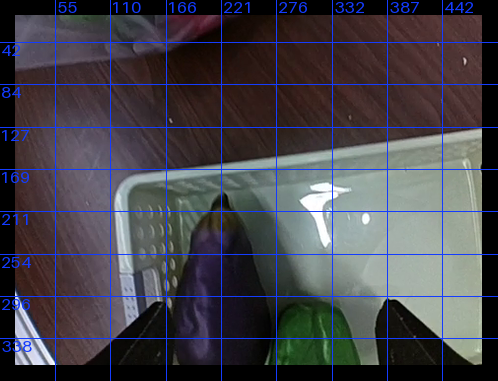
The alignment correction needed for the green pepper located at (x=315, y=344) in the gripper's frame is 30 mm right and 116 mm down.
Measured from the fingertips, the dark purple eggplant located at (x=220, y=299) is 129 mm away.
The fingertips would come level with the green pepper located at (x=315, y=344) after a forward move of 64 mm.
